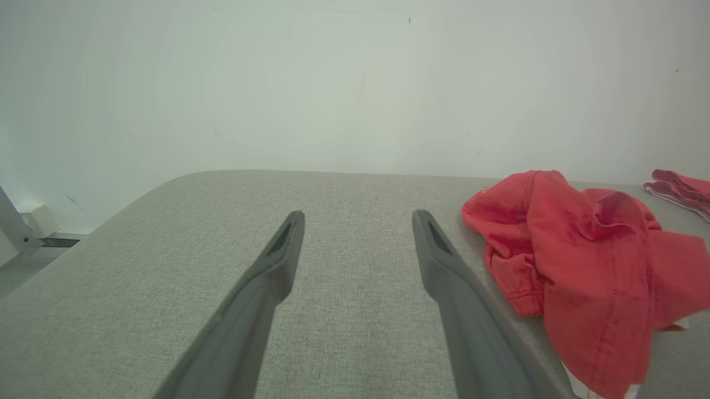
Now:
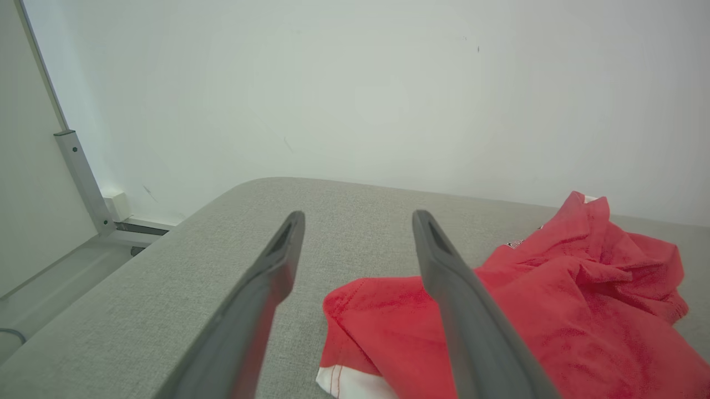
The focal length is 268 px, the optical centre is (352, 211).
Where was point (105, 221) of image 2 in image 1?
[26, 239]
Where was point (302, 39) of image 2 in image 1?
[218, 16]
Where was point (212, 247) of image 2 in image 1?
[115, 258]
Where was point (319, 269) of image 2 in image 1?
[234, 269]
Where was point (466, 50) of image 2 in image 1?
[395, 21]
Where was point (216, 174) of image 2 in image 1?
[144, 174]
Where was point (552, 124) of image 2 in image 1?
[487, 95]
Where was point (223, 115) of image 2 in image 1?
[142, 108]
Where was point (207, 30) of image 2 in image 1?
[109, 12]
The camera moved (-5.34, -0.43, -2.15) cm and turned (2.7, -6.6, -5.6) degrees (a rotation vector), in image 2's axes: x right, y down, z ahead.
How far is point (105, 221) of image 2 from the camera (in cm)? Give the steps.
Match in image 1: (26, 239)
Lens distortion: too large to triangulate
Estimated depth ~ 75.7 cm
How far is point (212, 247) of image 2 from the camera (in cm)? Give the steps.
Match in image 1: (115, 258)
Lens distortion: too large to triangulate
Estimated depth ~ 32.2 cm
